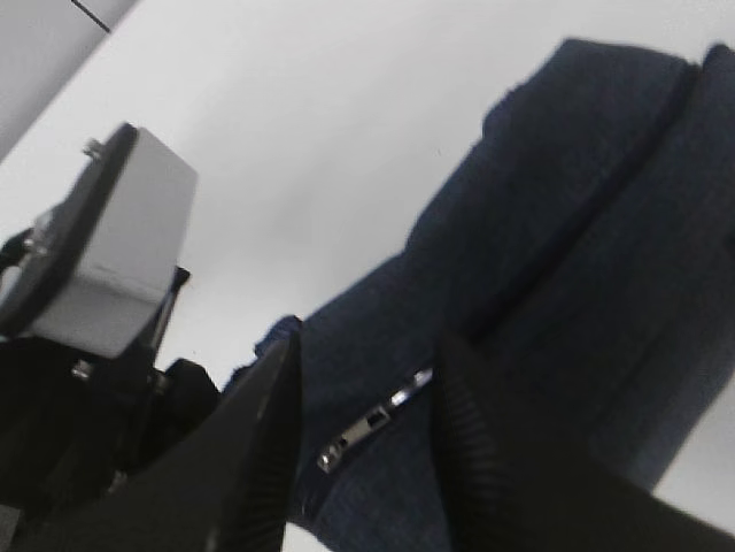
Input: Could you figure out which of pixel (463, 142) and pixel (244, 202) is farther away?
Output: Pixel (244, 202).
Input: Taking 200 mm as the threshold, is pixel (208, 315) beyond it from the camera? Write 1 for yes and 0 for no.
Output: 1
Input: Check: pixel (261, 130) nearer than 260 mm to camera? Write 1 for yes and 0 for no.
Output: 0
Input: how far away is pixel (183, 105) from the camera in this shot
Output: 540 mm.
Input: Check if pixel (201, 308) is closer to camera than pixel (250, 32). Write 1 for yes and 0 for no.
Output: 1
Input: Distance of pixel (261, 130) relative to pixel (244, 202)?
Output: 67 mm.
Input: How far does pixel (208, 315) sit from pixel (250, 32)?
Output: 269 mm.
